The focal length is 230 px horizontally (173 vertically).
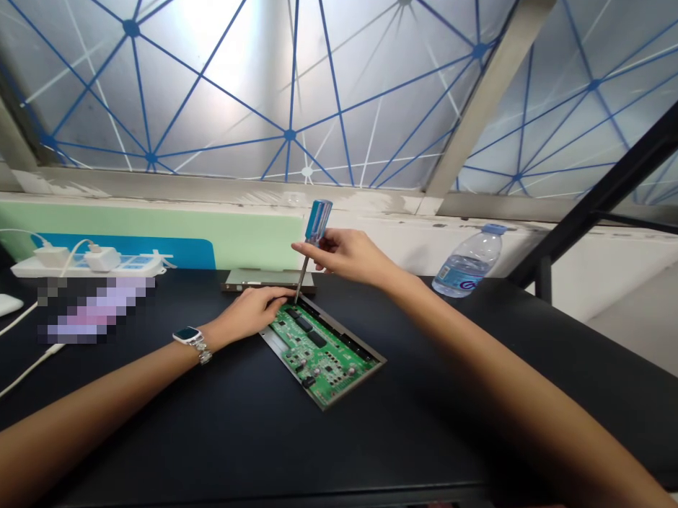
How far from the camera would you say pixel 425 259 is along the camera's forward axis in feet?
2.000

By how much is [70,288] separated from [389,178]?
69.3cm

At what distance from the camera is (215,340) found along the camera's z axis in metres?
0.248

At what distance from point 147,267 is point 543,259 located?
2.819 ft

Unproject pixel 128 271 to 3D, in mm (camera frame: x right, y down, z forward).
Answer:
(-391, 43, 355)

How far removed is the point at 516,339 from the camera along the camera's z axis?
606 millimetres

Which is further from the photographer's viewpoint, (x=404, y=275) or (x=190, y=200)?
(x=190, y=200)

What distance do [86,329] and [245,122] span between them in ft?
1.570

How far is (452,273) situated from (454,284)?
29 millimetres

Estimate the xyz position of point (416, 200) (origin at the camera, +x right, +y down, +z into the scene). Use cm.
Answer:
(16.9, -16.3, 56.4)

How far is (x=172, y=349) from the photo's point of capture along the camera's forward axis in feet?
0.703

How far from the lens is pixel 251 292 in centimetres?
30.6

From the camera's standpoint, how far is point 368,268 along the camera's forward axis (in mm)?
264

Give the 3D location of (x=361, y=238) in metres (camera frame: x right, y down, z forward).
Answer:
(0.024, -0.024, 0.279)

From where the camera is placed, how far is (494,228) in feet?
1.506

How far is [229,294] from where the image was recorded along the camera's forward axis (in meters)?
0.398

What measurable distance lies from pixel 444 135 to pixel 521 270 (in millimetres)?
460

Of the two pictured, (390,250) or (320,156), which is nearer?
(320,156)

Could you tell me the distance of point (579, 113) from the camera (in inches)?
23.21

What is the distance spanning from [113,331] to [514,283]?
0.858 meters
